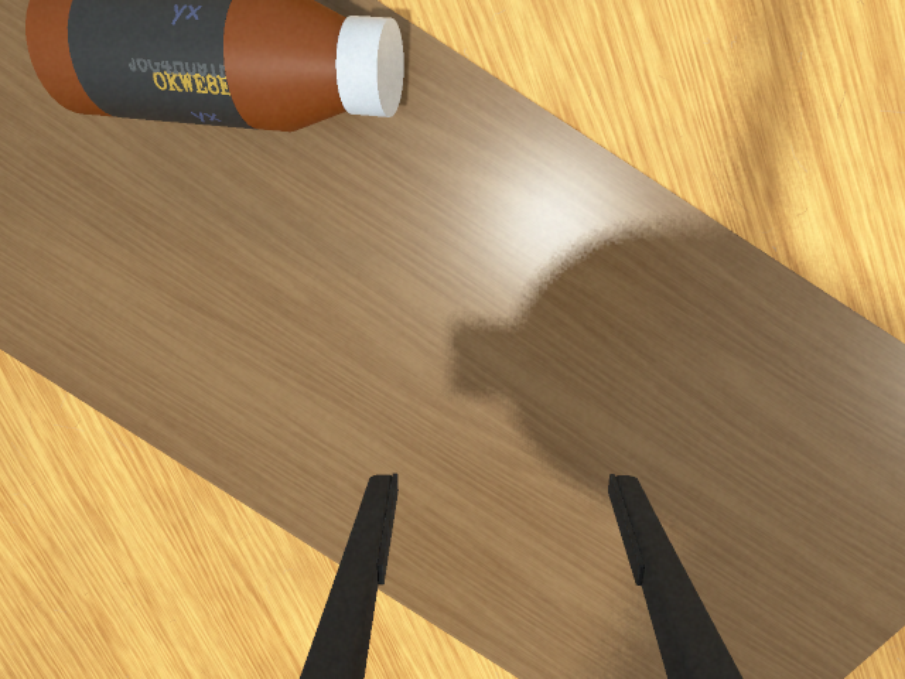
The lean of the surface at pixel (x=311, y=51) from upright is 66°.
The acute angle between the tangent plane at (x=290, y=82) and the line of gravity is 59°.
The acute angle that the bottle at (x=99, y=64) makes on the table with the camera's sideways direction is 4°.
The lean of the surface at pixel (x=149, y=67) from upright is 75°.
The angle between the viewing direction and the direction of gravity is 21°.
